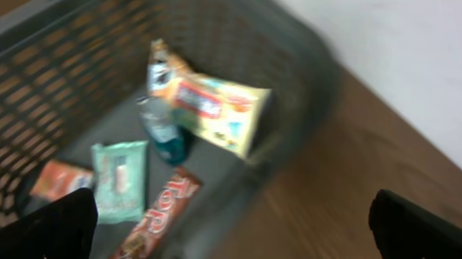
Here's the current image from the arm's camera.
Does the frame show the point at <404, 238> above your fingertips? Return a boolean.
false

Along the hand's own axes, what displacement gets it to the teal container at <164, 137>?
9.1cm left, 13.7cm down and 25.6cm forward

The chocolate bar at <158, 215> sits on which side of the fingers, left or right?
left

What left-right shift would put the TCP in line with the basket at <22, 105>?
25.9cm left

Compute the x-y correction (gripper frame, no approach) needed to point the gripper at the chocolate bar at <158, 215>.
11.0cm left and 26.5cm down

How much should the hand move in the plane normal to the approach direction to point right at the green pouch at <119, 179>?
17.2cm left and 22.2cm down

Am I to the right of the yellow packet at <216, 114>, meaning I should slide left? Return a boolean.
true

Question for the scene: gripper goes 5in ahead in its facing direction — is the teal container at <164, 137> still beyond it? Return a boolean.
true

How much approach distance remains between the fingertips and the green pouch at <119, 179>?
about 26.8cm

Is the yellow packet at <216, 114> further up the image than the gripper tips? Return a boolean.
true

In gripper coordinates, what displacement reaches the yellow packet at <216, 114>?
2.5cm left, 14.4cm down and 33.7cm forward

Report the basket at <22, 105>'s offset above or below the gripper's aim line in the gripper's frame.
8.0cm down

